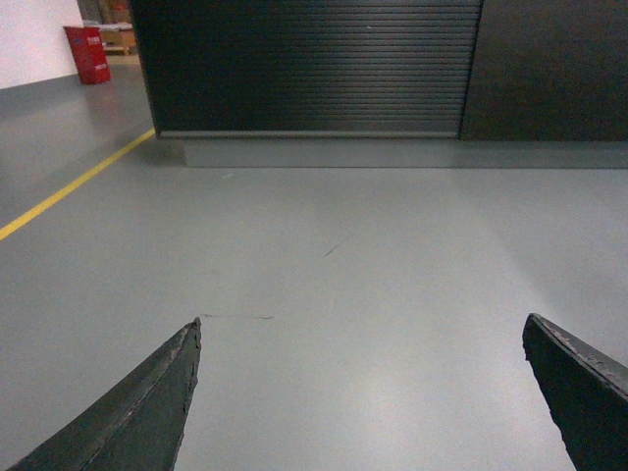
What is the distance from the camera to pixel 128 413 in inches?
2.73

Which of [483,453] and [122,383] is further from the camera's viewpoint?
[483,453]

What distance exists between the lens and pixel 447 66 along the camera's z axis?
1.574 m

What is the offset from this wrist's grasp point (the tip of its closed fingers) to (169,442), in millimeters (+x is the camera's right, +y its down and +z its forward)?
(-41, 20, -18)

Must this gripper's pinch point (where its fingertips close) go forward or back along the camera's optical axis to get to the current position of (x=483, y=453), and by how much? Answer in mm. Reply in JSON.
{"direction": "forward", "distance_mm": 574}

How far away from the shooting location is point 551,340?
0.086 m

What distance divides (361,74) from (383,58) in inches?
4.05

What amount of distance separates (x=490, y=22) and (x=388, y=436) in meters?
1.508

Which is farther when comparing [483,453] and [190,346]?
[483,453]

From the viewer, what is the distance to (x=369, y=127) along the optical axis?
5.583ft

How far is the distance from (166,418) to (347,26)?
5.585 ft

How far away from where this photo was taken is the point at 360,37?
60.94 inches

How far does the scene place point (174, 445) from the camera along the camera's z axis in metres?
0.086

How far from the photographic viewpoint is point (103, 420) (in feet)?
0.225

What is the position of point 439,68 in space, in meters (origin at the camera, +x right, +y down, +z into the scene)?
(0.472, -0.706, 1.579)

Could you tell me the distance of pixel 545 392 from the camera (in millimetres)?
89

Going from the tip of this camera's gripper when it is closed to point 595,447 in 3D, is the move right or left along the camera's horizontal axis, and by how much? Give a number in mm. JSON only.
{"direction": "right", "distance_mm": 43}

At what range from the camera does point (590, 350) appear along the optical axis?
8.3cm

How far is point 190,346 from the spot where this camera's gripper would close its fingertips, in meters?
0.041

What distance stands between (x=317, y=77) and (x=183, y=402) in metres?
1.678

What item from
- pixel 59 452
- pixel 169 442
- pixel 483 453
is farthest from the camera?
pixel 483 453

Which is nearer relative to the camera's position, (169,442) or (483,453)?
(169,442)

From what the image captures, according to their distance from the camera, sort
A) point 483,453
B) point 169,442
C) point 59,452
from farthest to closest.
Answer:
point 483,453, point 169,442, point 59,452

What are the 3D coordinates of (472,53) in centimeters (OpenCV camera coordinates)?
(59.6, -75.2, 154.9)

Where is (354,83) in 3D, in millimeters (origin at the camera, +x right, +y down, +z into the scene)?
(136, -657, 1616)

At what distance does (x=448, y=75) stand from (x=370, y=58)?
0.324 metres

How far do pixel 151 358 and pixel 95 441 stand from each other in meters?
0.020
